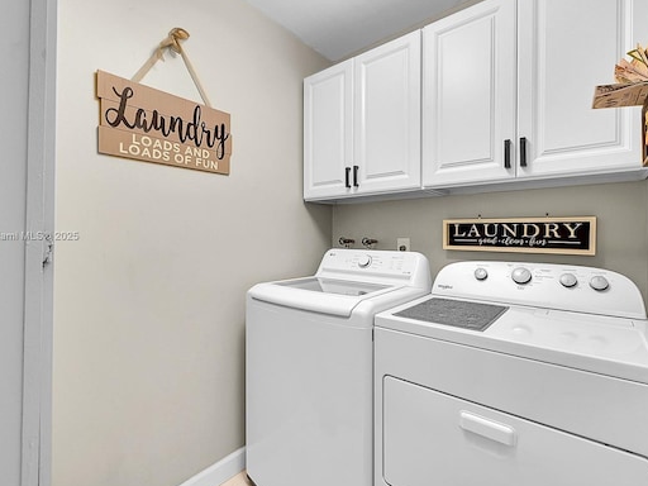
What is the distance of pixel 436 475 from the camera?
111 cm

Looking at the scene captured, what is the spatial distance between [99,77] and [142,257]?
2.34 feet

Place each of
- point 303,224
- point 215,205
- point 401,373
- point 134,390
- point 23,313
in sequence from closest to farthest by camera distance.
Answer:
1. point 23,313
2. point 401,373
3. point 134,390
4. point 215,205
5. point 303,224

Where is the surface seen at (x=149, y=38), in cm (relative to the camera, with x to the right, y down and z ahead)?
(-74, -87, 144)

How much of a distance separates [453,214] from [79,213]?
1762 mm

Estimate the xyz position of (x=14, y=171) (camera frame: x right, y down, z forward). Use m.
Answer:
(-0.37, -0.09, 0.40)

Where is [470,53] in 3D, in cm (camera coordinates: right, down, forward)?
(66, -86, 154)

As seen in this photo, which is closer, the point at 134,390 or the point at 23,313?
the point at 23,313

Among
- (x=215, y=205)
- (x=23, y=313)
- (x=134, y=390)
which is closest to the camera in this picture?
(x=23, y=313)

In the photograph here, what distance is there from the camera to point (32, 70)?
0.41 metres

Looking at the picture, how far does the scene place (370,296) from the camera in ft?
4.53

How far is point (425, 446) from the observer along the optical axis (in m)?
1.12

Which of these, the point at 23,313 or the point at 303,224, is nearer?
the point at 23,313

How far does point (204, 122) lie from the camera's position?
163cm

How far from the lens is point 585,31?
1.27 metres

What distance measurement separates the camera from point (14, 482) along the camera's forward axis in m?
0.42

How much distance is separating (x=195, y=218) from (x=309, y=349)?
2.69ft

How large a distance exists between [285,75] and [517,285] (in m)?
1.72

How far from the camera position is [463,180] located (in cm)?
157

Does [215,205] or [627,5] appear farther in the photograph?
[215,205]

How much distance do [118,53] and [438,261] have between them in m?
1.82

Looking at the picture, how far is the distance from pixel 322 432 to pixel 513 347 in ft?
2.63

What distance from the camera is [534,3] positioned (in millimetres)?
1362
